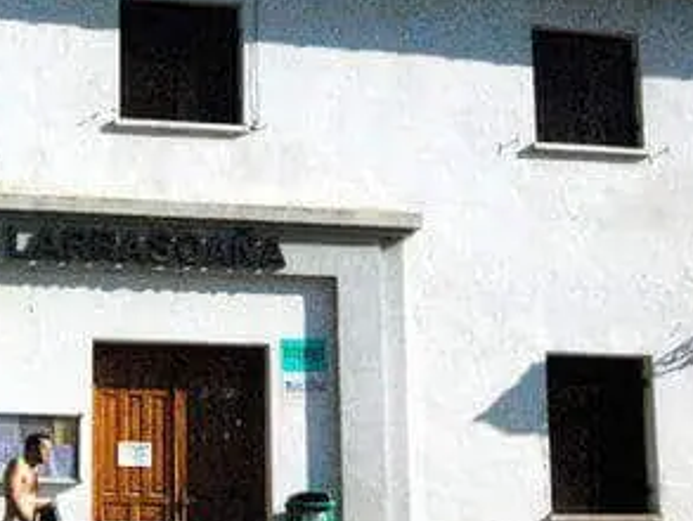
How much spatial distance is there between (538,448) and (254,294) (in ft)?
8.76

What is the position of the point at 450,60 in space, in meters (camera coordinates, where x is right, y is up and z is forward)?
(0.87, 1.68, 15.24)

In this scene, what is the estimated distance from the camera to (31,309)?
13.7m

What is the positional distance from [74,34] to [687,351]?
580 centimetres

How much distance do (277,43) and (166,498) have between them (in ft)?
12.5

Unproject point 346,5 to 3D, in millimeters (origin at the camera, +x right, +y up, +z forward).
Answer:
(-6, 2124, 15036)

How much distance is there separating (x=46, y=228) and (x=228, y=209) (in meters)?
1.46

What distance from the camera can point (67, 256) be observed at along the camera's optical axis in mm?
13716

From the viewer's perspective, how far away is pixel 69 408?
1366cm

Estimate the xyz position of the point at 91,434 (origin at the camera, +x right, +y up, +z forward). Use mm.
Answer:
(-1979, -1349, 13776)

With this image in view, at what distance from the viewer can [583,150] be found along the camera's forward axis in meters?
15.4

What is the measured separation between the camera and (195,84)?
14.6 meters

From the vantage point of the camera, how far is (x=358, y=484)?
14.1 metres

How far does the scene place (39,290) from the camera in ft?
45.0

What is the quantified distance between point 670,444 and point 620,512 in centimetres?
71

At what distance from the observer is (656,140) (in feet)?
51.8

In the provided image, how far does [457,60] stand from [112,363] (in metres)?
3.93

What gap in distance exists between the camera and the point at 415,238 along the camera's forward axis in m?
14.8
